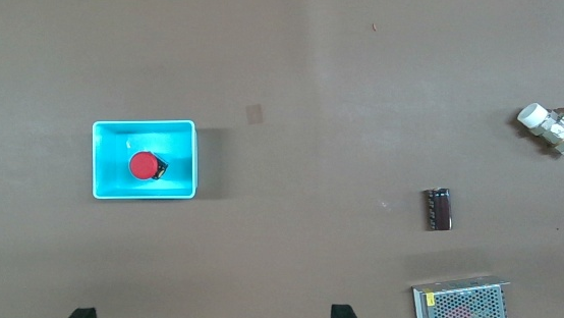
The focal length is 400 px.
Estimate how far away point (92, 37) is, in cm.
62.0
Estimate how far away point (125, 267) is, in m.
0.619
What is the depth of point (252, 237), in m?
0.614
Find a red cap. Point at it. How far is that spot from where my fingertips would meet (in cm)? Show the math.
Where the fingertips would meet: at (216, 315), depth ≈ 16.4 cm
Red cap: at (144, 166), depth ≈ 53.7 cm
Forward = object depth - fingertip depth = 53.7 - 16.4 = 37.3 cm
Right of the fingertips ≈ -12.2 cm
Down from the fingertips ≈ -6.2 cm
Straight-line distance = √(forward² + right² + down²) = √(37.3² + (-12.2)² + (-6.2)²) = 39.7 cm
